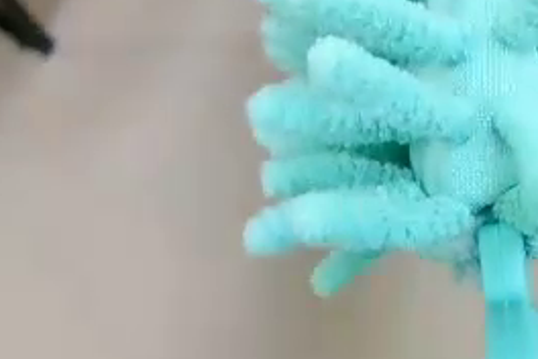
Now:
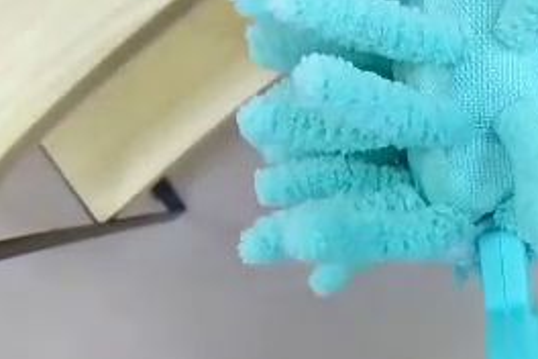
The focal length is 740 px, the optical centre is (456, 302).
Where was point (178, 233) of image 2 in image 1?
[54, 78]
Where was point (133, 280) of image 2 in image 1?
[21, 135]
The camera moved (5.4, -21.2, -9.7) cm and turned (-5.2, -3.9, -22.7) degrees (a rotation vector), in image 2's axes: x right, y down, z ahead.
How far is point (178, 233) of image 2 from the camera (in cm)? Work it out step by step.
In image 1: (54, 78)
Lens distortion: too large to triangulate
Depth by eye ≈ 49.1 cm
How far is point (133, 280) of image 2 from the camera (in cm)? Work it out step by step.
In image 1: (21, 135)
Lens distortion: too large to triangulate
Depth by eye ≈ 49.0 cm
